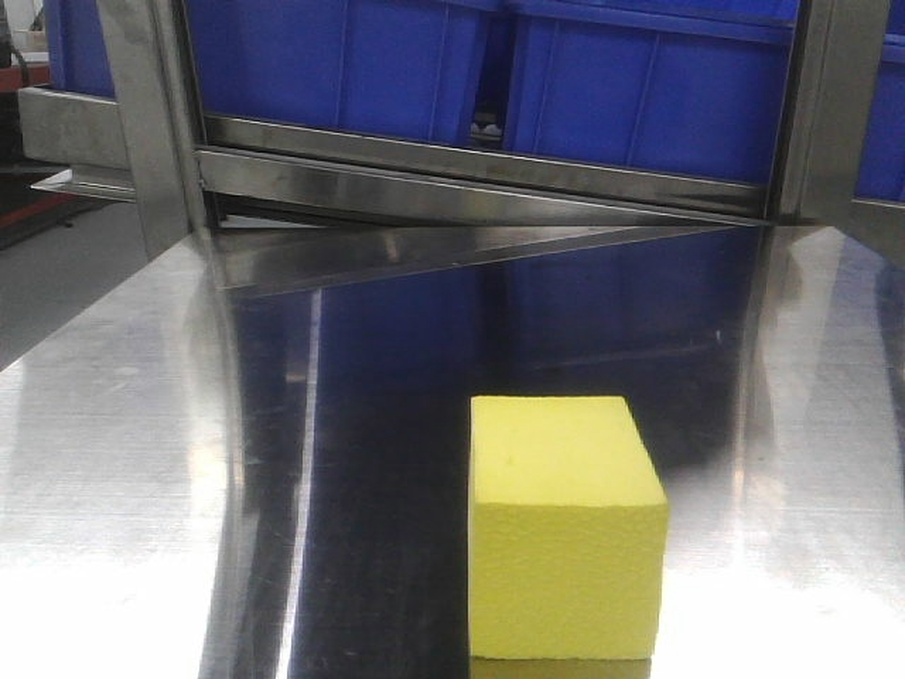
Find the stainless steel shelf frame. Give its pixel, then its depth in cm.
(272, 210), 76.7 cm
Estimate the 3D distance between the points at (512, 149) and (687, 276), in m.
0.243
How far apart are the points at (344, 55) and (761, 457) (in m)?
0.581
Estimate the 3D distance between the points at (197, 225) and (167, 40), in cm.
17.2
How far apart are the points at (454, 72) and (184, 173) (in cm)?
28.9
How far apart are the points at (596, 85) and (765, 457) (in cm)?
50.7
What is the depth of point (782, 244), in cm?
69.1
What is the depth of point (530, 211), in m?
0.691
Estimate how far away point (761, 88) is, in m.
0.706
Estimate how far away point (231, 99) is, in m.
0.746
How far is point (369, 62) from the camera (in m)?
0.722
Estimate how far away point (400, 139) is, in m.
0.738
